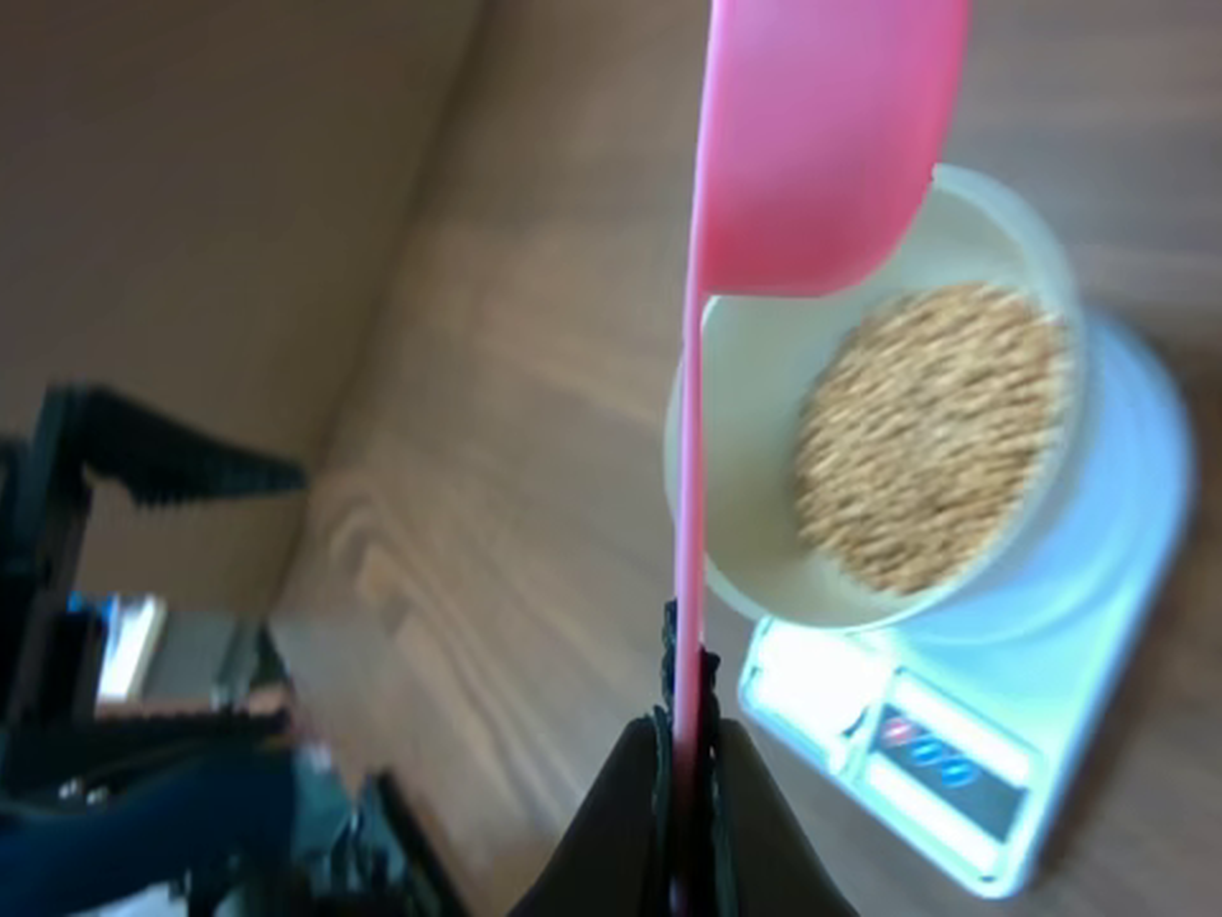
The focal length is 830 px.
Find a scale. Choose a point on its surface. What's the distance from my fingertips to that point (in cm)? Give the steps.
Where the fingertips would meet: pixel (687, 760), depth ≈ 9.5 cm
Scale: pixel (938, 709), depth ≈ 32.4 cm
Forward = object depth − fingertip depth = 32.4 − 9.5 = 22.9 cm
Right of the fingertips ≈ 9.8 cm
Down from the fingertips ≈ 6.4 cm
Straight-line distance = √(forward² + right² + down²) = √(22.9² + 9.8² + 6.4²) = 25.7 cm
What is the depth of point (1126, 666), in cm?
29.7
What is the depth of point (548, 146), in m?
0.726
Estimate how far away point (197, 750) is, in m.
0.271
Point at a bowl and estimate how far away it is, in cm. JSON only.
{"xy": [762, 589], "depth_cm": 31.7}
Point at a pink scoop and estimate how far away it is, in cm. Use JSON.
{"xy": [831, 80], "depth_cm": 11.4}
